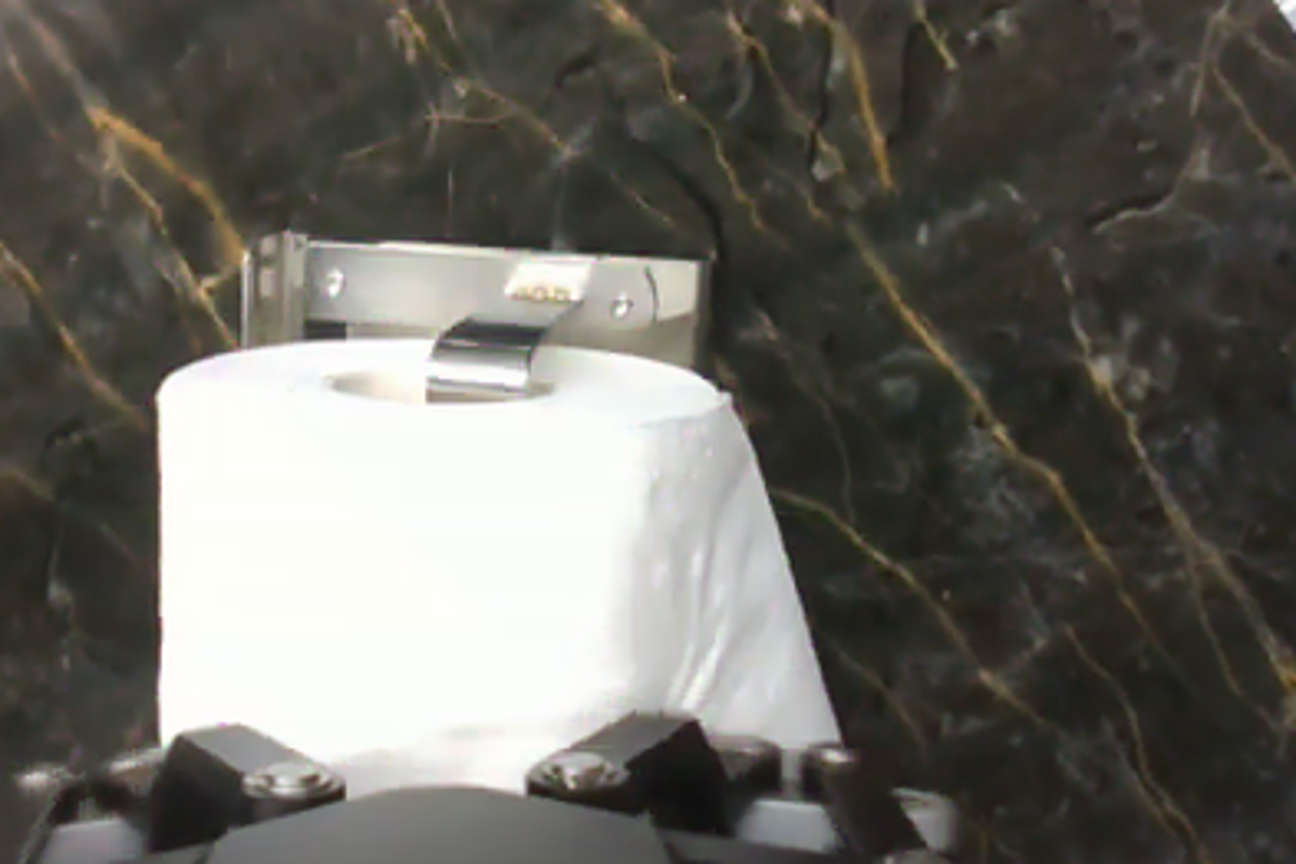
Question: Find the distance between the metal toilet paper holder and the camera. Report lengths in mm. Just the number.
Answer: 334

